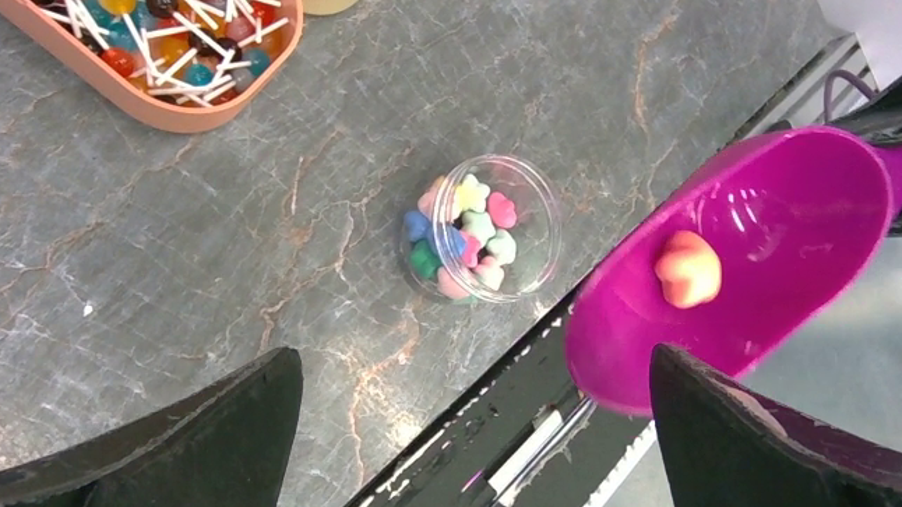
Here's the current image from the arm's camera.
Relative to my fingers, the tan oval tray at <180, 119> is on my left.
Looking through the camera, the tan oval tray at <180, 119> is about 10.9 in away.
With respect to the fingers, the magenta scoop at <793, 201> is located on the right.
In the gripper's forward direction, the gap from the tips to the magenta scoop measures 2.5 in.
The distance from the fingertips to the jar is 9.2 in.
